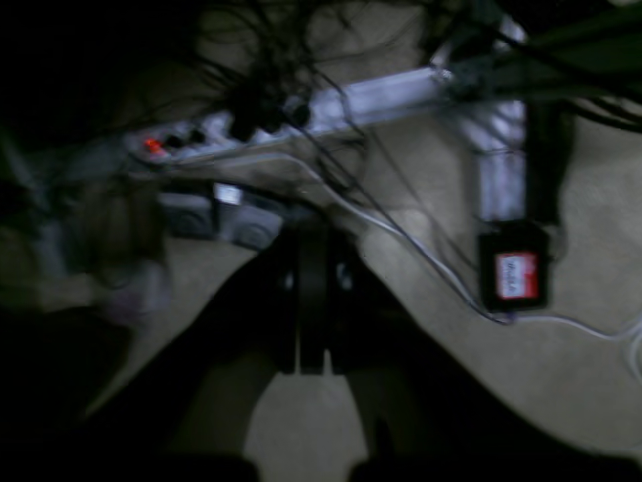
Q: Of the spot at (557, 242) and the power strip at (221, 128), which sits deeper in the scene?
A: The spot at (557, 242).
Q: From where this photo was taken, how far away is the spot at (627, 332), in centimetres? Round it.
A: 76 centimetres.
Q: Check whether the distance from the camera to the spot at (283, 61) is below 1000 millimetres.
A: Yes.
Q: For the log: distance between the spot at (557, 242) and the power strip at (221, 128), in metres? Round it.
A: 0.64 metres.
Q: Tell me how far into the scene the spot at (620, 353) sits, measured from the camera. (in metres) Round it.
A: 0.77 metres.
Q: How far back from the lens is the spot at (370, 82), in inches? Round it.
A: 22 inches.
